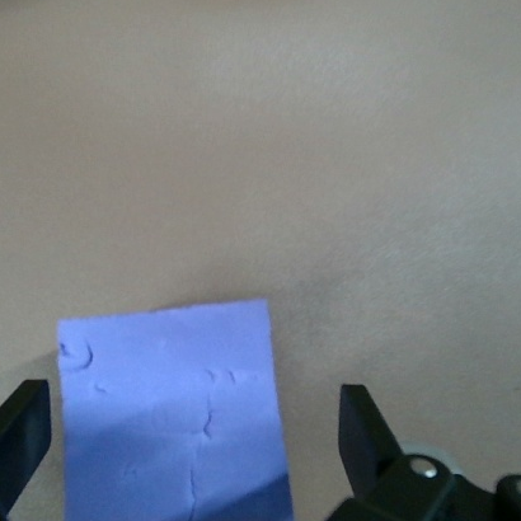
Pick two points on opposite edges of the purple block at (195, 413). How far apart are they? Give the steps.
True size ≈ 5.7 cm
Edges: (63, 419), (277, 410)
Apparent size = √((277 - 63)² + (419 - 410)²) = 214 px
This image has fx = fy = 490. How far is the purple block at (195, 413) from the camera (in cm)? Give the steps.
Distance from the camera = focal length × true size / apparent size = 490 × 5.7 / 214 = 13.1 cm
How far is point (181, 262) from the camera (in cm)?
20.4
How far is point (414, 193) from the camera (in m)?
0.222
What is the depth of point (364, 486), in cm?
12.1
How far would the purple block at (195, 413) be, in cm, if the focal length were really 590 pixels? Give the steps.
Distance from the camera = focal length × true size / apparent size = 590 × 5.7 / 214 = 15.7 cm
